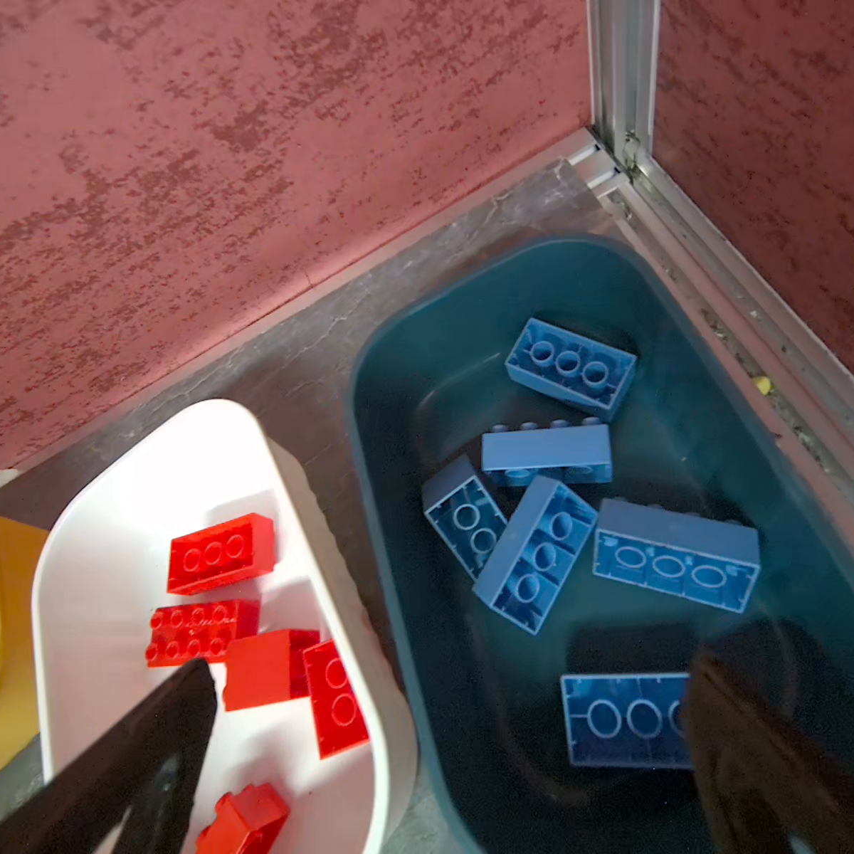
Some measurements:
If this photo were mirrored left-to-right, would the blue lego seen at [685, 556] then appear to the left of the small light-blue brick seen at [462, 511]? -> yes
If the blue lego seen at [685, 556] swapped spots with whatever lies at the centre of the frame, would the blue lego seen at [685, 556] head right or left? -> left
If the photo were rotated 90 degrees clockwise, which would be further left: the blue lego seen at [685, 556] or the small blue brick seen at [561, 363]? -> the blue lego
